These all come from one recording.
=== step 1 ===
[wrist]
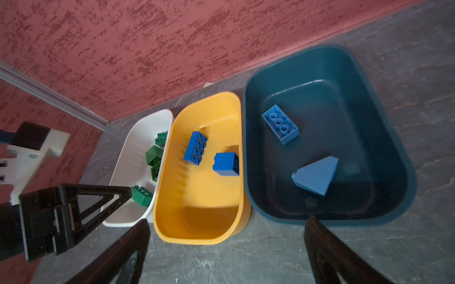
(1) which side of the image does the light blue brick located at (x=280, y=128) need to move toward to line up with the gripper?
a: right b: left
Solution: b
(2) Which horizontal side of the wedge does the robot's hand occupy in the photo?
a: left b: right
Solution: a
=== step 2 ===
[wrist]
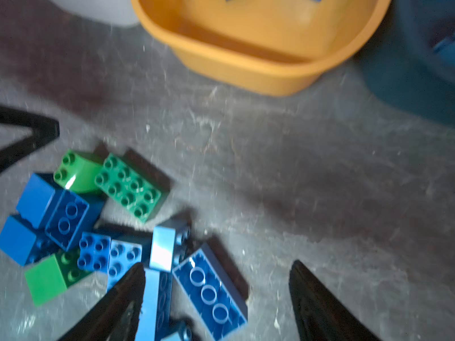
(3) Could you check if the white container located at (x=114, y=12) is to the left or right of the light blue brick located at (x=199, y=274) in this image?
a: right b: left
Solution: b
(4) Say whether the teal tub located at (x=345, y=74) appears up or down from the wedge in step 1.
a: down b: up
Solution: b
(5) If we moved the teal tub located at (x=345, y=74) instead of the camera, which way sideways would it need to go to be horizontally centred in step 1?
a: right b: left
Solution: b
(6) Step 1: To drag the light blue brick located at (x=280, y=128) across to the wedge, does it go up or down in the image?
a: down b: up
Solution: a
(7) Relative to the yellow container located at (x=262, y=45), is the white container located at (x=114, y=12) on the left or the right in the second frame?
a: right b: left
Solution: b
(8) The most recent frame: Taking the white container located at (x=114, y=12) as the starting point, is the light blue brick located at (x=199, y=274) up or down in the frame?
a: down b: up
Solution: a
